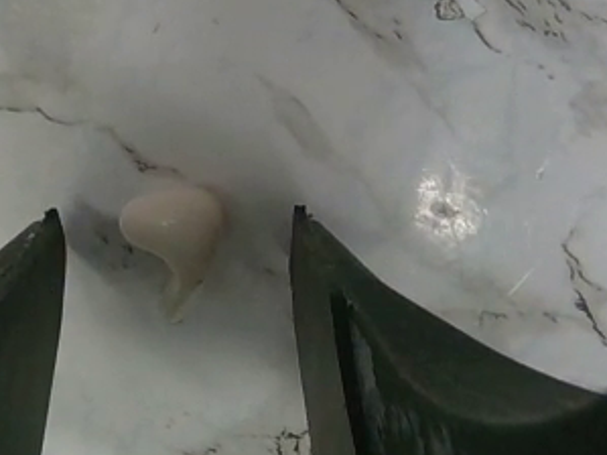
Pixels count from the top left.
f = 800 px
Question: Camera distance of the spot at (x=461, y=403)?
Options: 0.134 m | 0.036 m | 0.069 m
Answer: 0.069 m

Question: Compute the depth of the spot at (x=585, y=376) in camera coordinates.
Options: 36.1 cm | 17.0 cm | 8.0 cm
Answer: 17.0 cm

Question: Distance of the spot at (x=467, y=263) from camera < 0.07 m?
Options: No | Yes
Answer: No

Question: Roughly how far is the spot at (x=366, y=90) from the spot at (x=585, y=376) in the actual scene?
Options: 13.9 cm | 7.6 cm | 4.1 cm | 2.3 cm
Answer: 7.6 cm

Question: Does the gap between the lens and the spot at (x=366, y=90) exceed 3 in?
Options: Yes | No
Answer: Yes

